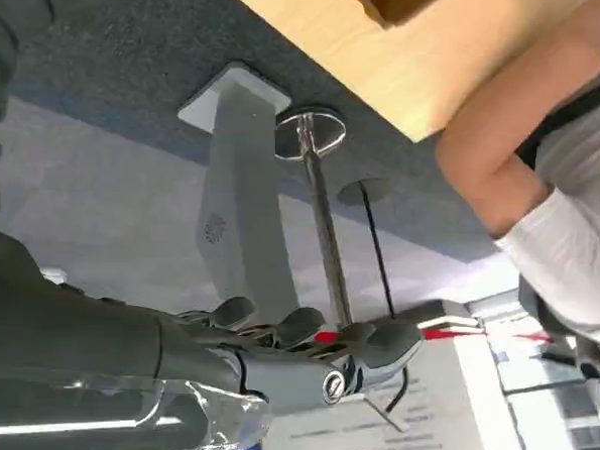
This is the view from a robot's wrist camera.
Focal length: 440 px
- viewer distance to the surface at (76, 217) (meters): 2.2
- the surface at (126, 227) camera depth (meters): 2.4
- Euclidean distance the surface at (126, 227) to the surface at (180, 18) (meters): 1.4
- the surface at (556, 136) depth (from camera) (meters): 0.8
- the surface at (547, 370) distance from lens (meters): 5.1
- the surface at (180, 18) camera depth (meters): 1.3
